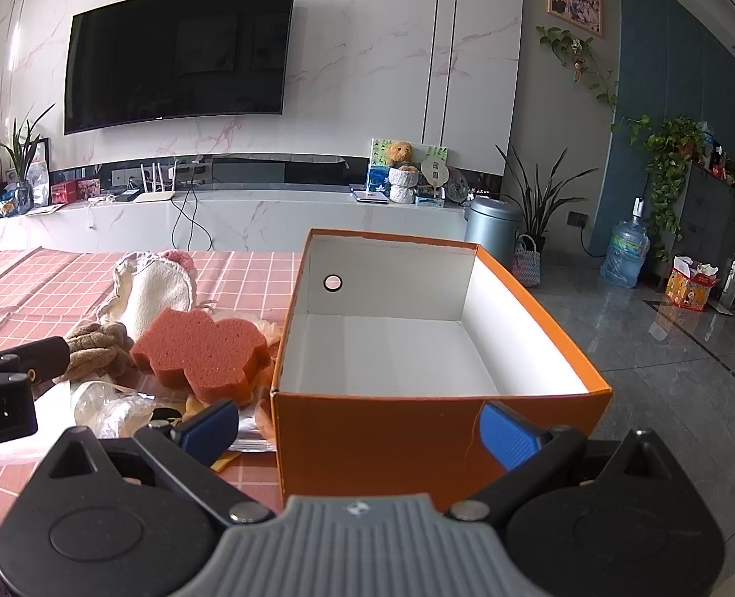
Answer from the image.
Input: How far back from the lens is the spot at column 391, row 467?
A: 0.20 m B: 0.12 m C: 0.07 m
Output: A
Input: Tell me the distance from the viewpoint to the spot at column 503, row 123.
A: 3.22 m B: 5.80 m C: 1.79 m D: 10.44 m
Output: C
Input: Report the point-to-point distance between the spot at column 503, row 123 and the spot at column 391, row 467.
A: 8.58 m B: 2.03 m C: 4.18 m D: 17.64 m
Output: B
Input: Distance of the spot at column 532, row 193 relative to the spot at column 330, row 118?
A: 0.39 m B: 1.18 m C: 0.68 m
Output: B
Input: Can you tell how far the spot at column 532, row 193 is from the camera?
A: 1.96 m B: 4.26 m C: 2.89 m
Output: A
